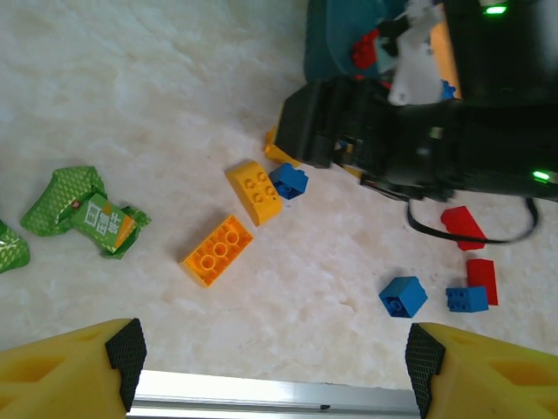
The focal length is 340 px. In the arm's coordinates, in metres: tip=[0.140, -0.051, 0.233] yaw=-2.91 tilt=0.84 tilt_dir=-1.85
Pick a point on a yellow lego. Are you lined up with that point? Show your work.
Yellow lego: at (225, 243)
Spot straight below the gripper: (145, 310)
Gap right in the picture ≈ 0.061 m
Gap up in the picture ≈ 0.060 m
Picture right, in the arm's axes = (cos(yaw), sin(yaw)) = (cos(-2.91), sin(-2.91)) = (-0.973, -0.230)
Picture up, in the arm's axes = (-sin(yaw), cos(yaw)) = (0.230, -0.973)
Move = gap right × picture right + gap up × picture up = 0.061 × (-0.973, -0.230) + 0.060 × (0.230, -0.973) = (-0.046, -0.072) m
Target = tip + move = (0.140, -0.051) + (-0.046, -0.072) = (0.094, -0.123) m
Length of the move = √((-0.046)² + (-0.072)²) = 0.085 m
Lined up (within 0.02 m)? 0.085 ≥ 0.02, so no
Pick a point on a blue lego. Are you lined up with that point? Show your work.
Blue lego: at (404, 296)
Spot straight below the gripper: (145, 310)
Gap right in the picture ≈ 0.272 m
Gap up in the picture ≈ 0.016 m
Picture right, in the arm's axes = (cos(yaw), sin(yaw)) = (cos(-2.91), sin(-2.91)) = (-0.973, -0.230)
Picture up, in the arm's axes = (-sin(yaw), cos(yaw)) = (0.230, -0.973)
Move = gap right × picture right + gap up × picture up = 0.272 × (-0.973, -0.230) + 0.016 × (0.230, -0.973) = (-0.261, -0.078) m
Target = tip + move = (0.140, -0.051) + (-0.261, -0.078) = (-0.121, -0.129) m
Length of the move = √((-0.261)² + (-0.078)²) = 0.272 m
Lined up (within 0.02 m)? 0.272 ≥ 0.02, so no
